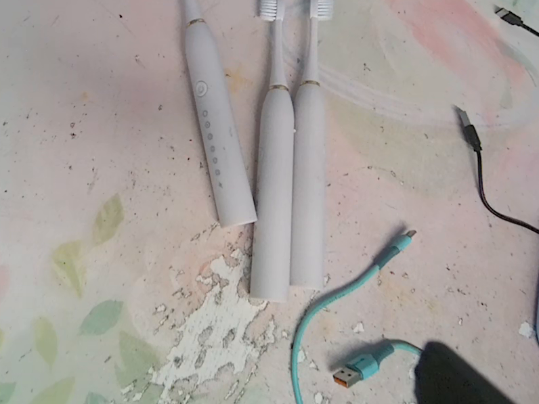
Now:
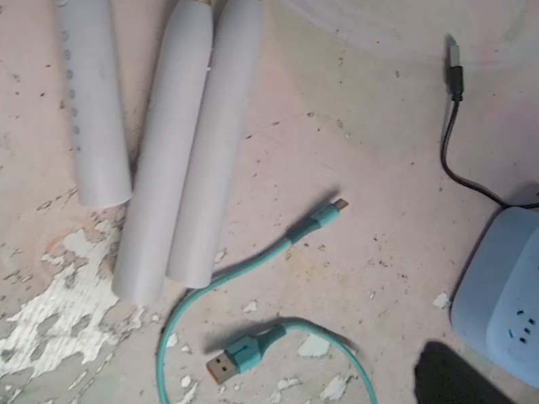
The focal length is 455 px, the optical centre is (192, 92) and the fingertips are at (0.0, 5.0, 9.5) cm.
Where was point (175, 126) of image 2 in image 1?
[279, 167]
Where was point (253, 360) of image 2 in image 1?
[372, 368]
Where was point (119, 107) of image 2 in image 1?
[242, 156]
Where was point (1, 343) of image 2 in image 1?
[173, 350]
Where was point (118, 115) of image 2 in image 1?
[242, 161]
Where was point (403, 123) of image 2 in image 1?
[442, 172]
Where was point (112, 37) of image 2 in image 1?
[232, 114]
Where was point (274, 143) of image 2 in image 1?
[348, 189]
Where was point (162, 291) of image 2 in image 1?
[288, 300]
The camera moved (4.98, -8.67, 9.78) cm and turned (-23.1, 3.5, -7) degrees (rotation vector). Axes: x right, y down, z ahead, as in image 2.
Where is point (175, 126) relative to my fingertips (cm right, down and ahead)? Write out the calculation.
In image 1: (279, 167)
Lens distortion: small
Without the rotation = (279, 167) rotated by (23.1, -3.5, 7) degrees = (253, -10)
Shift in y = -10 - 126 = -136 px
Pixels from centre = -10 - 92 = -102 px
Depth = (focal length · move down - pixels from centre · move ahead) / shift = (455 · (-8.67) - (-102) · 9.78) / (-136) = (-3944.85 - (-997.56)) / (-136) = -2947.29 / (-136) = 21.7 cm
Right of the camera = (x - centre x) · depth / focal length = (175 - 192) · 21.7 / 455 = -0.8 cm
Down from the camera = (y - centre y) · depth / focal length = (126 - 92) · 21.7 / 455 = 1.6 cm
From the fingertips = (right, down, depth) - fingertips = (-0.8, 1.6, 21.7) - (0.0, 5.0, 9.5) = (-0.8, -3.4, 12.2) cm
Between the fingers? no
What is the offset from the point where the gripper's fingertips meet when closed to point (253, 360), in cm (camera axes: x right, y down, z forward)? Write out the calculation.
In image 1: (372, 368)
Lens distortion: small
Without the rotation = (372, 368) rotated by (23.1, -3.5, 7) degrees = (299, 169)
Shift in y = 169 - 360 = -191 px
Pixels from centre = 169 - 92 = 77 px
Depth = (focal length · move down - pixels from centre · move ahead) / shift = (455 · (-8.67) - 77 · 9.78) / (-191) = (-3944.85 - 753.06) / (-191) = -4697.91 / (-191) = 24.6 cm
Right of the camera ≈ 3.4 cm
Down from the camera ≈ 13.5 cm
From the fingertips = (right, down, depth) - fingertips = (3.4, 13.5, 24.6) - (0.0, 5.0, 9.5) = (3.4, 8.5, 15.1) cm
Between the fingers? no
